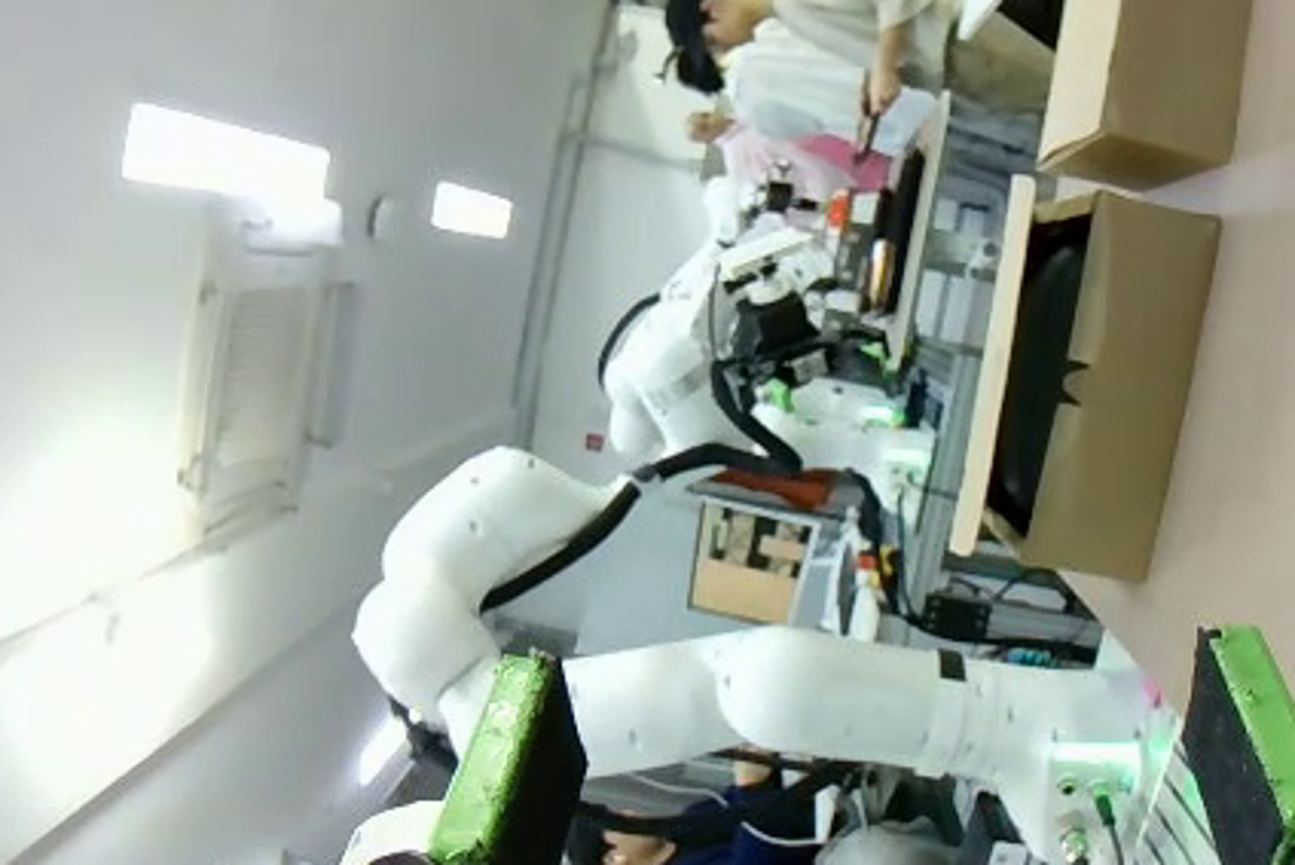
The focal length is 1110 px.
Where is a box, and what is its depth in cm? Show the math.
Location: (1134, 395)
Edge pixels: (1052, 562), (1117, 198)
Apparent span = sqrt((1117 - 1052)**2 + (562 - 198)**2) = 370 px
Physical span ~ 23.2 cm
Depth = focal length * physical span / apparent span = 1110 * 23.2 / 370 = 69.6 cm
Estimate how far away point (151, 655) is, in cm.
243.0
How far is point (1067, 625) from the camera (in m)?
2.52
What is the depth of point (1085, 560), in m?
0.69
